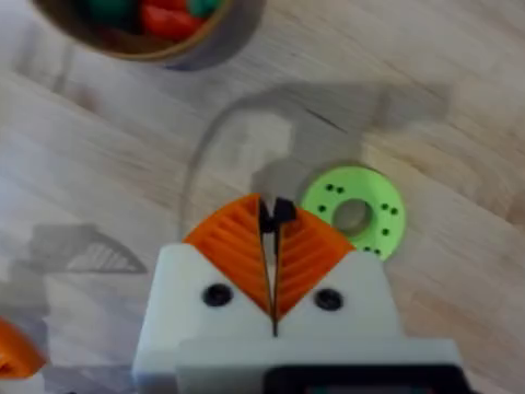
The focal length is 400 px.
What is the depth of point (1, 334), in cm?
21.0
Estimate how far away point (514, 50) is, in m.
0.33
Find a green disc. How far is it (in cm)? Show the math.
Location: (351, 184)
Edges: (320, 175), (402, 235)
Size in pixels = √((402 − 320)² + (235 − 175)²) = 102 px
Physical size ≈ 8.6 cm
Distance from the camera = focal length × physical size / size in pixels = 400 × 8.6 / 102 = 33.7 cm
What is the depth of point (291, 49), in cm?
33.2
